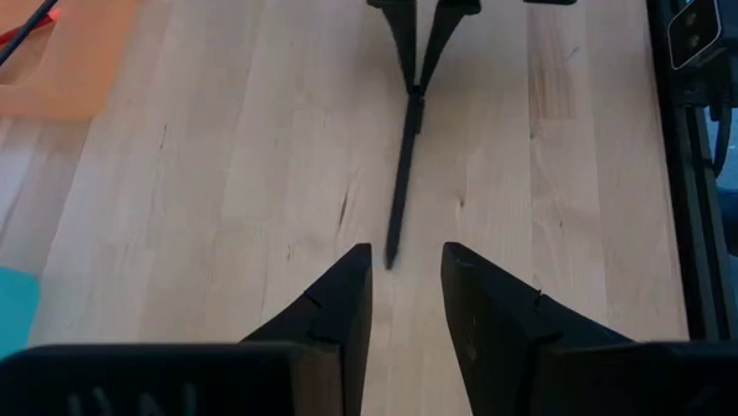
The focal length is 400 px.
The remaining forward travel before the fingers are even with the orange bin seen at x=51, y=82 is 225 mm.
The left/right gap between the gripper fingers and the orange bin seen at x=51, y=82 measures 258 mm left.
